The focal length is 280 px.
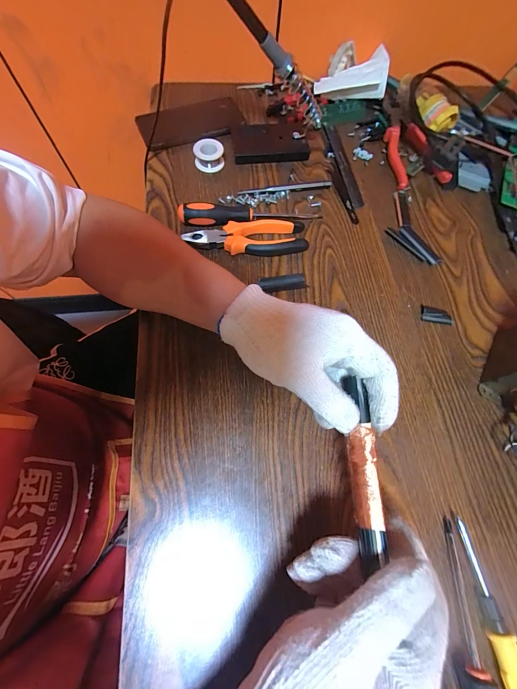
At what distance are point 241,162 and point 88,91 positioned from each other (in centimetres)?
33.9

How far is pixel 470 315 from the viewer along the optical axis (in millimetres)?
348

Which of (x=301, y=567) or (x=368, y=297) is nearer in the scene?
(x=301, y=567)

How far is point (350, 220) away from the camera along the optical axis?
39.8 cm

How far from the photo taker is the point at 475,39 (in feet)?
1.59

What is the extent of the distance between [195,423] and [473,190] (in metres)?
0.52

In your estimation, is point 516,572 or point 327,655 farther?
point 516,572

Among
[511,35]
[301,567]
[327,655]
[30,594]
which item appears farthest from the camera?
[511,35]

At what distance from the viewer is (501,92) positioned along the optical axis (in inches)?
17.88

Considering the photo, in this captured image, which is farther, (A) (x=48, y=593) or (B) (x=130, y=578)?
(A) (x=48, y=593)

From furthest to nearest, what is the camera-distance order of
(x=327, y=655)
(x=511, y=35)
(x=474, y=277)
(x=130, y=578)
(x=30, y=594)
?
(x=511, y=35), (x=474, y=277), (x=30, y=594), (x=130, y=578), (x=327, y=655)

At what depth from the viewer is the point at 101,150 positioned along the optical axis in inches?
22.98

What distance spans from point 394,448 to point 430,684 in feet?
0.54

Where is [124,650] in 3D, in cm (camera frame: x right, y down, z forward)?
(-10.6, 24.2, 22.1)

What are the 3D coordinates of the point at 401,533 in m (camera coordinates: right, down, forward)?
(0.099, 0.130, 0.193)

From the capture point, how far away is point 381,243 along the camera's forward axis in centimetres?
38.7

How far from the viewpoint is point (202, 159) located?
0.41 m

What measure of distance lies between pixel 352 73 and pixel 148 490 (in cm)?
65.1

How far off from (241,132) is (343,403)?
1.470 feet

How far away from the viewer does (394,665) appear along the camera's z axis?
0.497 feet

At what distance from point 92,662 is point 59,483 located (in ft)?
0.72

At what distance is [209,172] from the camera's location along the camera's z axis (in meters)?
0.42

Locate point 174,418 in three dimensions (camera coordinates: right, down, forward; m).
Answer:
(-0.087, 0.076, 0.288)
